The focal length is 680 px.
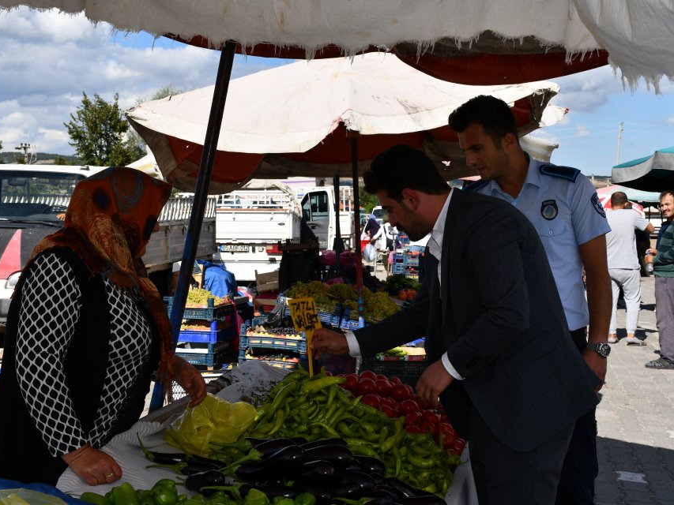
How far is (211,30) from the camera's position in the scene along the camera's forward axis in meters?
2.26

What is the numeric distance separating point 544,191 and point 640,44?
128 centimetres

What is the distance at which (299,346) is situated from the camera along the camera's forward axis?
6.54 metres

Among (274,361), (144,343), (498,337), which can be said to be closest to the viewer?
(498,337)

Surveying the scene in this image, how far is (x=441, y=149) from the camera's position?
749 centimetres

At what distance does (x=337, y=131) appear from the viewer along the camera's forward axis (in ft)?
21.3

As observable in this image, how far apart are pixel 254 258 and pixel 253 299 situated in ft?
23.4

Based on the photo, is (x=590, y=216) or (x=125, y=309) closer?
(x=125, y=309)

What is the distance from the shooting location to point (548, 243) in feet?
10.2

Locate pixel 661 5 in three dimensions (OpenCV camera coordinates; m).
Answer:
(0.87, -0.66, 1.79)

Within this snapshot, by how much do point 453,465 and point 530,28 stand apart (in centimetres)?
178

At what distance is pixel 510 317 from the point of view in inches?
87.7

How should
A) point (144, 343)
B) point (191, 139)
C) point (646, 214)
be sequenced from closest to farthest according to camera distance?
point (144, 343) → point (191, 139) → point (646, 214)

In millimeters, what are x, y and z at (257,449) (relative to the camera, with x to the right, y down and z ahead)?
(-286, 715, 2455)

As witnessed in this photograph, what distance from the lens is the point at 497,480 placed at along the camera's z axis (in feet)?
7.70

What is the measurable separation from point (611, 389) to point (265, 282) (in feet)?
15.6

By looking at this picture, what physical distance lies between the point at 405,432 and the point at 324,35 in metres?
1.70

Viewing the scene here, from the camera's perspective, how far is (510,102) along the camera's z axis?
17.7 feet

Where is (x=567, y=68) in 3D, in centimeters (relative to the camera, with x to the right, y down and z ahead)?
(115, -92, 337)

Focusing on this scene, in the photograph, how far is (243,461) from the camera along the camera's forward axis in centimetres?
243

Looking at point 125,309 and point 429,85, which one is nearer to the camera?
point 125,309

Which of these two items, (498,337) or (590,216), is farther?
(590,216)

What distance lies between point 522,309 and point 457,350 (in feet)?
0.86
